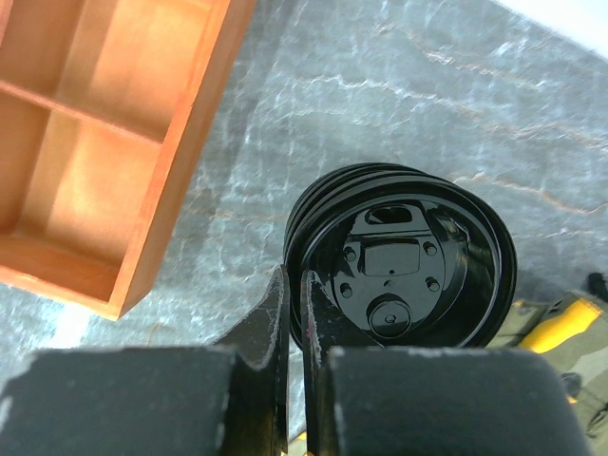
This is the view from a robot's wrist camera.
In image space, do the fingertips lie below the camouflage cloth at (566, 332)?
no
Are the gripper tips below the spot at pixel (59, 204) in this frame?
yes
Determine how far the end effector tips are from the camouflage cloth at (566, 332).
roughly 15.0 centimetres
